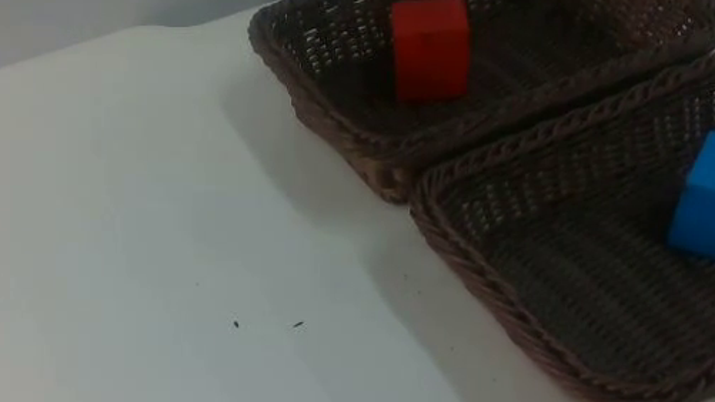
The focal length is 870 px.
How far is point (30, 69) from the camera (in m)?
0.72
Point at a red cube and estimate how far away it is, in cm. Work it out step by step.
Pixel: (427, 47)
Edge pixels: (394, 51), (468, 47)
Apparent span = √((468 − 394)² + (51 − 47)²) = 74 px
True span ≈ 4.9 cm
Depth = focal length × true span / apparent span = 870 × 4.9 / 74 = 57.6 cm
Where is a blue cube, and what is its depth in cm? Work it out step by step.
Pixel: (711, 200)
Edge pixels: (704, 141), (704, 257)
Apparent span = 257 − 141 = 116 px
True span ≈ 6.5 cm
Depth = focal length × true span / apparent span = 870 × 6.5 / 116 = 48.8 cm
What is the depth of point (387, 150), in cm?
50.2
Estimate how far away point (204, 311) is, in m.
0.53
